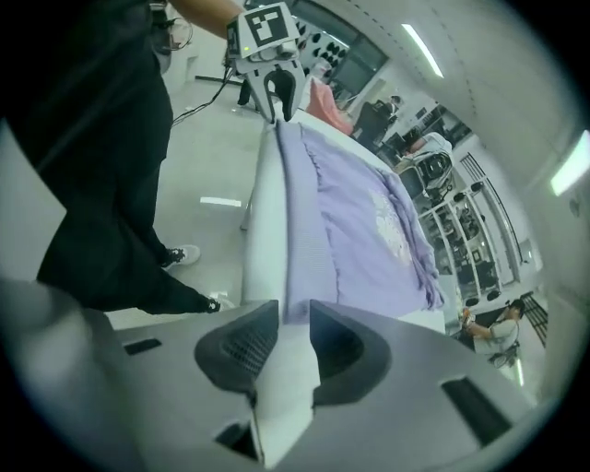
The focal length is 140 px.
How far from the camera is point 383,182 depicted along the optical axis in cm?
36.5

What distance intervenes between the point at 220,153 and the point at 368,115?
76.35 inches

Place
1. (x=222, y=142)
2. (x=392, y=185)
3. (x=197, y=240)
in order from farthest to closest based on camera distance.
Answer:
(x=222, y=142), (x=197, y=240), (x=392, y=185)

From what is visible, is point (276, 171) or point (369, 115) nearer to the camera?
point (276, 171)

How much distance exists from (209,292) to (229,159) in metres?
1.147

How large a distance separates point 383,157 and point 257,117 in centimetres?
368.0

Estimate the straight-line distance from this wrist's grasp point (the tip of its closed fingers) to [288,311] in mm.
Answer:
31

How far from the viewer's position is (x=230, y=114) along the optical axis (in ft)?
4.809

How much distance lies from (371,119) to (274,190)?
7.319ft

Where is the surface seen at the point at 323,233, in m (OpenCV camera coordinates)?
(0.036, 0.000, 0.165)

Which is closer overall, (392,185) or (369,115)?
(392,185)

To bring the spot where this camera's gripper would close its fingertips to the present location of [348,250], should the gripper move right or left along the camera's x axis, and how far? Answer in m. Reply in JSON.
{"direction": "right", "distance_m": 0.084}

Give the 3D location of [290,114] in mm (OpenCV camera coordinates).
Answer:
(-5, -222, 212)

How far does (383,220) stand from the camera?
10.42 inches

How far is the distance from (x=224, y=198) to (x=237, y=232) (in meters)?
0.299

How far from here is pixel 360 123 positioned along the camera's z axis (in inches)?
61.92

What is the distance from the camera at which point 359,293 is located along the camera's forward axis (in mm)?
163

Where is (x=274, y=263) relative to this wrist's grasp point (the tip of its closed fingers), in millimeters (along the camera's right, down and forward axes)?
(-12, -23, 31)

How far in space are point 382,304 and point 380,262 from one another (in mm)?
67

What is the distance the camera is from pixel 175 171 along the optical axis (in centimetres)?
87.0

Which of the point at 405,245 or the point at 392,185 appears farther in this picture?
the point at 392,185

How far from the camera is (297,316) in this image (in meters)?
0.129

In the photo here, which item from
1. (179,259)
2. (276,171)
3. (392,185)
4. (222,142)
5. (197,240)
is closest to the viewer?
(276,171)

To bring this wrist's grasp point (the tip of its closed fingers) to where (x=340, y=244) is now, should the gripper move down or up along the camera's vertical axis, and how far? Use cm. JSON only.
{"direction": "up", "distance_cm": 3.8}

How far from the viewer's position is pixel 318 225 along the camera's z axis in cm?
16.7

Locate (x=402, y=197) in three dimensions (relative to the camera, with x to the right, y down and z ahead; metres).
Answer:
(0.301, -0.100, 0.321)

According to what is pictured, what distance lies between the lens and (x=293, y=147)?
21.5cm
